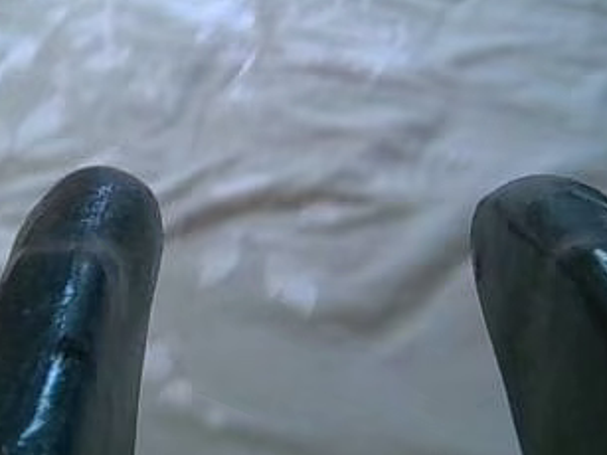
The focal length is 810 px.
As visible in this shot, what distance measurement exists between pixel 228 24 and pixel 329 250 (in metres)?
0.210

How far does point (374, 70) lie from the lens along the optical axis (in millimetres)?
542

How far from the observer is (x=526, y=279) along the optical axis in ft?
0.298

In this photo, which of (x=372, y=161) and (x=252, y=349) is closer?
(x=252, y=349)

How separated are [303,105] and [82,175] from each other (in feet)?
1.387

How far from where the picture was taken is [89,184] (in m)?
0.095

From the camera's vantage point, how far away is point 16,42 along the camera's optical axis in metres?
0.529

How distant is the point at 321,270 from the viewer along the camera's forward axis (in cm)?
43.2

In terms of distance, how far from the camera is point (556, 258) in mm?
83

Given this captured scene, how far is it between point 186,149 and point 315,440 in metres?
0.196

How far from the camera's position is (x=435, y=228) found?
45.6 centimetres

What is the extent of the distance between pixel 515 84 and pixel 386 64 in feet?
0.290

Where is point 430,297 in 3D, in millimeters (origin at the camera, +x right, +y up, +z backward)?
(65, -37, -427)

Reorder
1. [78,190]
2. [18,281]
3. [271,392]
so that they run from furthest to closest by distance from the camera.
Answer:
[271,392] → [78,190] → [18,281]

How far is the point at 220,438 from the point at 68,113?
0.771ft

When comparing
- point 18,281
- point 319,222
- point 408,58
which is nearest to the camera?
point 18,281

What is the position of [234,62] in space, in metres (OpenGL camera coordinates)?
(-0.049, 0.113, -0.536)

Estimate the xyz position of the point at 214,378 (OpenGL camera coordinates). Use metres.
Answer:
(-0.044, -0.072, -0.386)

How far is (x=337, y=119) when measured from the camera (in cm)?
50.8

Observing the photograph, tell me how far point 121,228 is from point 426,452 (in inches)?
12.35

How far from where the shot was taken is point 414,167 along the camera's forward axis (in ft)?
1.598

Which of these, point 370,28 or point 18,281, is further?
point 370,28
